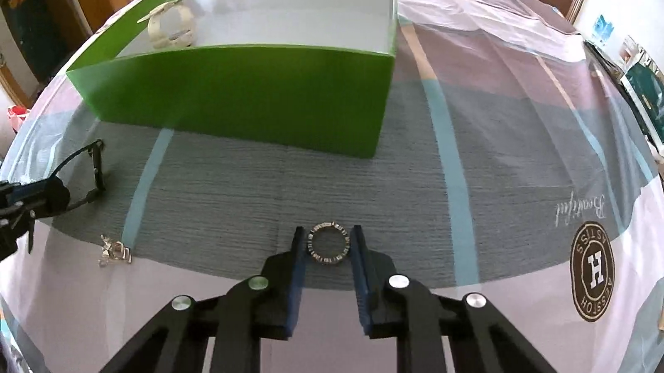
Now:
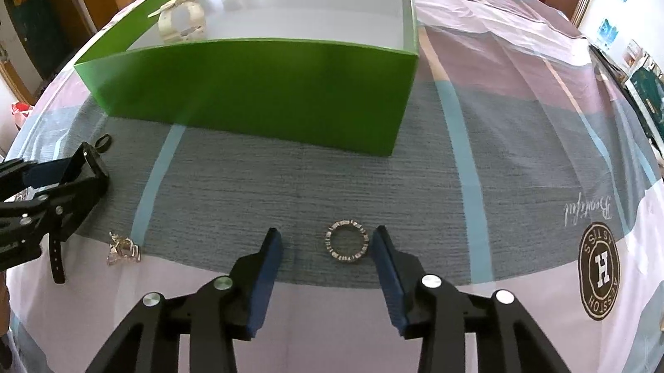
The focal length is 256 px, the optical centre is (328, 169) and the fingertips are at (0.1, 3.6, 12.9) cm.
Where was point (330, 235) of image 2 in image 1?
[311, 238]
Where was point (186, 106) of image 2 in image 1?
[175, 110]
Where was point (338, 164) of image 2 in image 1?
[321, 166]
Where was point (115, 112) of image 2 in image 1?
[107, 117]
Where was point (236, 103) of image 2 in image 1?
[219, 107]
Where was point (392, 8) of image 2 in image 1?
[379, 7]
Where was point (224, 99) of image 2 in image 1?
[208, 104]
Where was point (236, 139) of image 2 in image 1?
[221, 142]
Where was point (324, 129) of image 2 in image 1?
[306, 132]
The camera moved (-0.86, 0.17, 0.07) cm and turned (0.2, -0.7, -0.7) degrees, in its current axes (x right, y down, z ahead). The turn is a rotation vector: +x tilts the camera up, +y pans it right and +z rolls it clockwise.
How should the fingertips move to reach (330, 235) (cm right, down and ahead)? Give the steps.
In image 1: (311, 238)
Lens distortion: small
With the camera's turn undone = (311, 238) rotated by (-0.2, 0.7, 0.7) degrees = (313, 239)
Shift in x = 313 - 330 = -17 px
Pixels from centre = 313 - 328 = -15 px
Depth = (focal length · move right - pixels from centre · move ahead) / shift = (256 · (-0.86) - (-15) · 0.07) / (-17) = (-220.16 - (-1.05)) / (-17) = -219.11 / (-17) = 12.9 cm
Right of the camera = (x - centre x) · depth / focal length = (330 - 328) · 12.9 / 256 = 0.1 cm
Down from the camera = (y - centre y) · depth / focal length = (235 - 169) · 12.9 / 256 = 3.3 cm
From the fingertips = (right, down, depth) - fingertips = (0.1, 3.3, 12.9) - (0.1, 3.6, 12.9) = (0.0, -0.3, 0.0) cm
Between the fingers? yes
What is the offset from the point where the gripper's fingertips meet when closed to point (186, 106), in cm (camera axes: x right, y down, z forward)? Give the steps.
In image 1: (175, 110)
Lens distortion: too large to triangulate
Depth ≈ 14.7 cm
Right of the camera ≈ -9.4 cm
Down from the camera ≈ -4.2 cm
From the fingertips = (right, down, depth) - fingertips = (-9.4, -4.2, 14.7) - (0.1, 3.6, 12.9) = (-9.5, -7.8, 1.8) cm
Between the fingers? no
